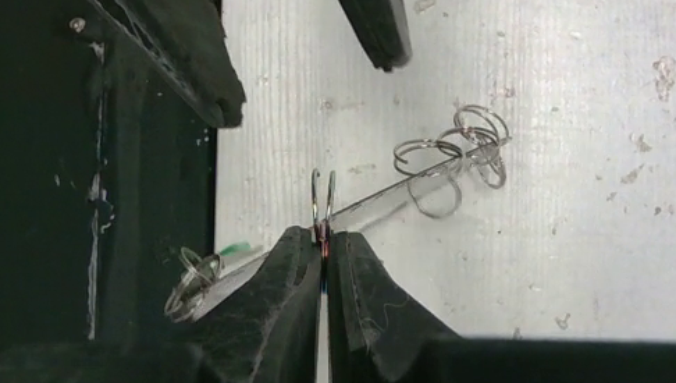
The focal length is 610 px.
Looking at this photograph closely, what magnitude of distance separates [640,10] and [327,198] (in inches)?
7.16

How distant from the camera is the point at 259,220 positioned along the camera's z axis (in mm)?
320

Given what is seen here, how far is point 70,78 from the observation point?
331 millimetres

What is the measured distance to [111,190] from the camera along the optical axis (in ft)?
1.08

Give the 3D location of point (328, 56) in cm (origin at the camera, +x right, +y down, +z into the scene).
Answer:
(-0.5, -7.1, 31.4)

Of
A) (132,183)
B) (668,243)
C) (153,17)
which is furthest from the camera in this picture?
(132,183)

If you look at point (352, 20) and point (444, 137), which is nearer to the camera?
point (352, 20)

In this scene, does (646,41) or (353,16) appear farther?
(646,41)

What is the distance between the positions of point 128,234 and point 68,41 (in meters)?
0.11

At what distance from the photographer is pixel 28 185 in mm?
335

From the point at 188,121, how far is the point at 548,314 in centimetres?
21.0

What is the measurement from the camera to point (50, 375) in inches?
1.30

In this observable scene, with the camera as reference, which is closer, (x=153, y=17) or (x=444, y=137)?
(x=153, y=17)

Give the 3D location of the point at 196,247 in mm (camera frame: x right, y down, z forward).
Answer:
(-76, 29, 325)

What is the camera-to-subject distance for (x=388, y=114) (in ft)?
1.02

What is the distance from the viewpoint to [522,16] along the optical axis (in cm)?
30.1

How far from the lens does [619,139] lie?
29.6cm

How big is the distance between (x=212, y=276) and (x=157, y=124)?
0.09 metres

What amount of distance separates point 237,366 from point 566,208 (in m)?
0.27

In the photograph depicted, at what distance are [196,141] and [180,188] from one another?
27 millimetres

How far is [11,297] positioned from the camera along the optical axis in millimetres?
337

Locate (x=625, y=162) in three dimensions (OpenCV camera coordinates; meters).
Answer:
(0.141, -0.015, 0.296)

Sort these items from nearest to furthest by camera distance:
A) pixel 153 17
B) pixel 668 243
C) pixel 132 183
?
1. pixel 153 17
2. pixel 668 243
3. pixel 132 183
